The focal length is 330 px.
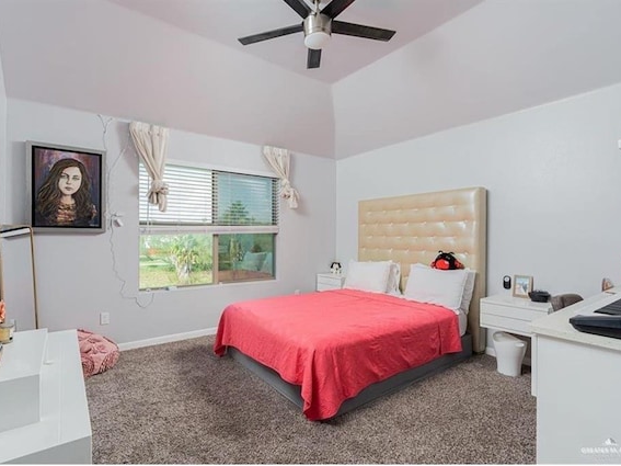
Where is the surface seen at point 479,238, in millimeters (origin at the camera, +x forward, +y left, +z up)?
(3420, -1706, -55)

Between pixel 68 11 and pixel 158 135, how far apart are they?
1.21 m

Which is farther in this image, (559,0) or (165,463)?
(559,0)

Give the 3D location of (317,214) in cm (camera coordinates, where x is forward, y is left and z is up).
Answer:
(499, -9, 28)

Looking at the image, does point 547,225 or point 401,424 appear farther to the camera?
point 547,225

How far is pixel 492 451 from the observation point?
188 cm

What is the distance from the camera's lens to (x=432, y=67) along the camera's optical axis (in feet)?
10.7

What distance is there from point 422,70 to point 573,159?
1.57 m

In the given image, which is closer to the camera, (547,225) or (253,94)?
(547,225)

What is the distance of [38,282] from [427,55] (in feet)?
13.9

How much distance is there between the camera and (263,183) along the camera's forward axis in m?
4.50

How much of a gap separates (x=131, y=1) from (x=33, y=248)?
7.43 feet

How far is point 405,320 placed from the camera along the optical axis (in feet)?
9.08

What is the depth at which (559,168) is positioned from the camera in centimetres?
303

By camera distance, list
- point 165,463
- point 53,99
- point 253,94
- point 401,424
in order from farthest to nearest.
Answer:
1. point 253,94
2. point 53,99
3. point 401,424
4. point 165,463

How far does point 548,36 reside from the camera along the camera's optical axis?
2.65m

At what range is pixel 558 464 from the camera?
47.1 inches

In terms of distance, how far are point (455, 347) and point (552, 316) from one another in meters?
1.78

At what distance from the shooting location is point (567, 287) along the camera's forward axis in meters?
2.99

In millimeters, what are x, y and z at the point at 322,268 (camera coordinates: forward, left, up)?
(5070, -176, -540)

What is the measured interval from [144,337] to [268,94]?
3.07m

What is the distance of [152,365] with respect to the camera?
2.95 metres

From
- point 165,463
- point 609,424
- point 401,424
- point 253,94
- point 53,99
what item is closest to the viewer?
point 609,424
